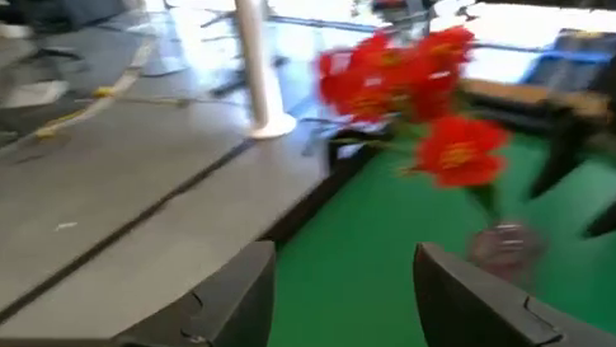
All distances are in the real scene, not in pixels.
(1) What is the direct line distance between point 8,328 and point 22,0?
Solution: 2.32 m
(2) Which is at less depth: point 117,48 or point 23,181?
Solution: point 23,181
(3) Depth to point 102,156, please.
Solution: 2.31 m
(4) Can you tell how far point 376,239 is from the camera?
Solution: 0.46 m
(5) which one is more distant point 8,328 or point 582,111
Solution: point 8,328
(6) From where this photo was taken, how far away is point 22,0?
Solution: 2.74 m
